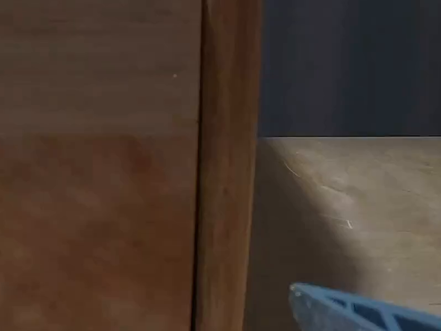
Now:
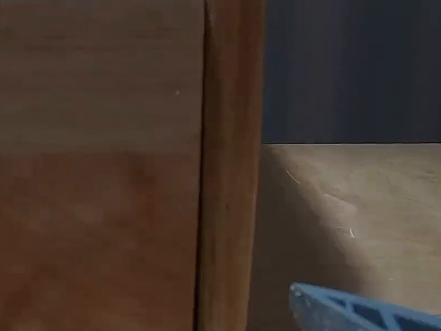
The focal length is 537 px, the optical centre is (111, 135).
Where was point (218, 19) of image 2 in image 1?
[215, 3]
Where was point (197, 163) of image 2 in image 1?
[195, 147]
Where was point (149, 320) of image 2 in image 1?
[147, 305]
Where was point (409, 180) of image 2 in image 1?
[407, 173]
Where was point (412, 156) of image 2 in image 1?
[410, 149]
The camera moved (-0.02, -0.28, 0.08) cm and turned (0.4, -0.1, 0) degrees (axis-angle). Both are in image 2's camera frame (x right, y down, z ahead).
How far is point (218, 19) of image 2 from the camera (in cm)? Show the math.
Match in image 1: (215, 3)
Lens distortion: small
Corrected for the turn = (215, 3) rotated by (-0.4, 0.1, 0) degrees = (216, 7)
Disparity in y = 7 - 19 = -12 px
Pixels from centre = 7 - 135 = -128 px
Depth = (focal length × move down - pixels from centre × move ahead) / disparity = (537 × (-0.28) - (-128) × 0.08) / (-12) = (-150.36 - (-10.24)) / (-12) = -140.12 / (-12) = 11.7 cm
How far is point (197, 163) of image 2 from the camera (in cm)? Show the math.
Match in image 1: (195, 147)
Lens distortion: small
Corrected for the turn = (195, 147) rotated by (-0.4, 0.1, 0) degrees = (196, 151)
Disparity in y = 151 - 163 = -12 px
Pixels from centre = 151 - 135 = 16 px
Depth = (focal length × move down - pixels from centre × move ahead) / disparity = (537 × (-0.28) - 16 × 0.08) / (-12) = (-150.36 - 1.28) / (-12) = -151.64 / (-12) = 12.6 cm
